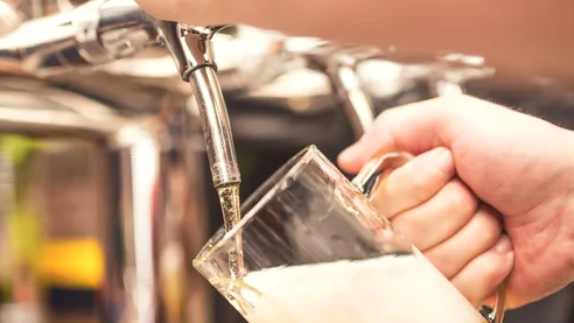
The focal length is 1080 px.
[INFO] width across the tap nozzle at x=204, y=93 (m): 0.013
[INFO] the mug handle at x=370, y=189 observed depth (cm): 58.7
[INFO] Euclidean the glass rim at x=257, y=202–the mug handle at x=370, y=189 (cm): 8.3
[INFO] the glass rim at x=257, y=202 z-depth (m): 0.533
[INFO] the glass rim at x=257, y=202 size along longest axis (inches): 3.2
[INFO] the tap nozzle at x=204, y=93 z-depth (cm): 52.0
